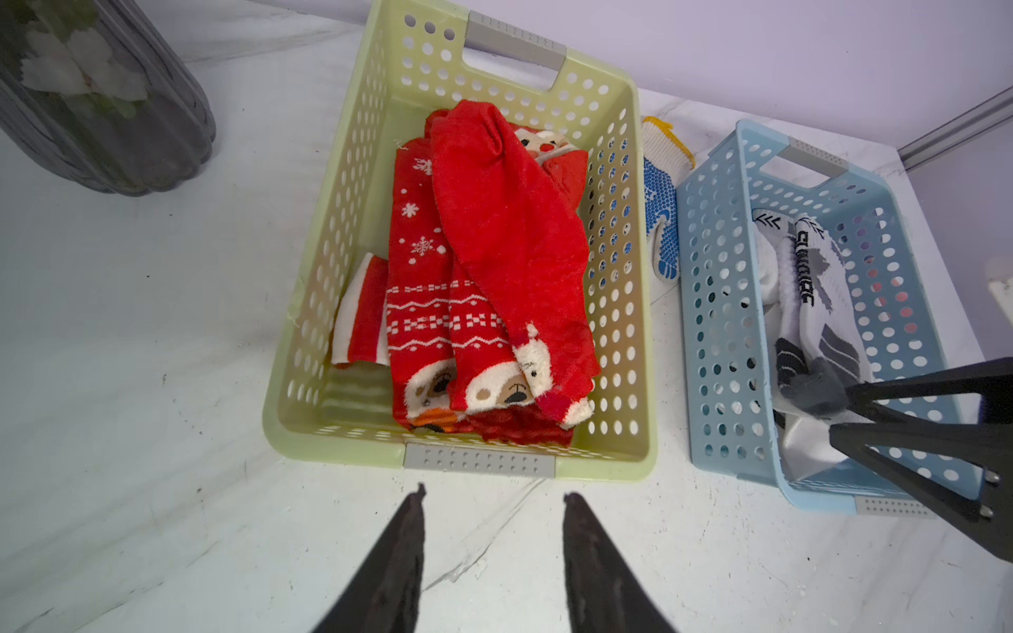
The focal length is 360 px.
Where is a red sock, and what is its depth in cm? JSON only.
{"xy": [512, 225], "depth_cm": 23.9}
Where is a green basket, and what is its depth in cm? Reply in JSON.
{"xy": [413, 88], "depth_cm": 31.0}
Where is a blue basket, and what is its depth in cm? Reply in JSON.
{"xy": [733, 431], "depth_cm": 26.8}
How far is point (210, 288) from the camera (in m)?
0.241
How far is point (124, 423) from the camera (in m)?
0.210
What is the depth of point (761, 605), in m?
0.288
